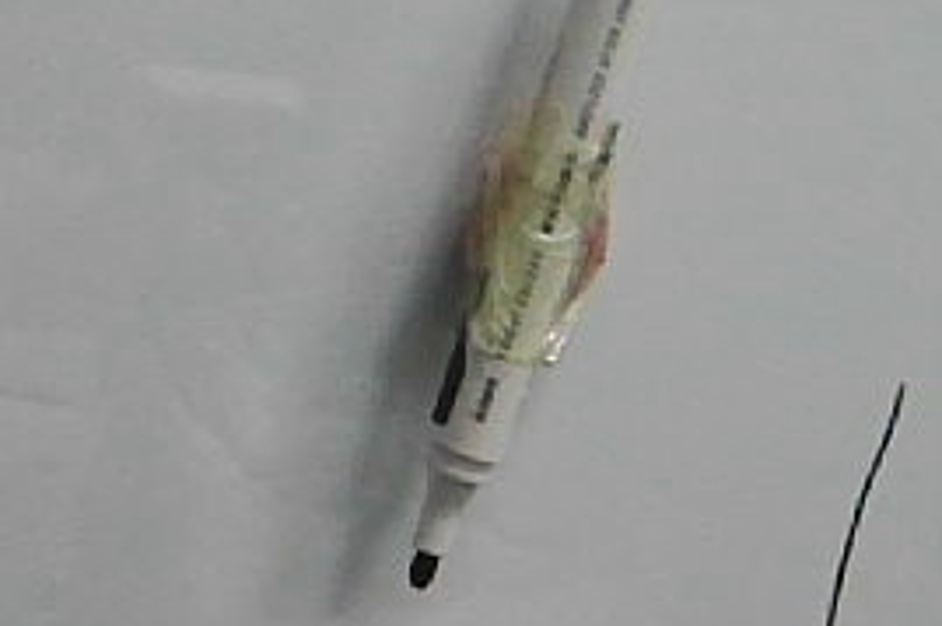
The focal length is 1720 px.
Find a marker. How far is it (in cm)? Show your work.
Location: (548, 194)
Endpoints: (483, 187), (602, 218)
Apparent size = √((602 − 483)² + (218 − 187)²) = 123 px
True size ≈ 2.2 cm
Depth = focal length × true size ÷ apparent size = 1720 × 2.2 ÷ 123 = 30.8 cm
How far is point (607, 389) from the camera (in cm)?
33.6
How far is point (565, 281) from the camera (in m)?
0.304
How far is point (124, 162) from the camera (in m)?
0.271
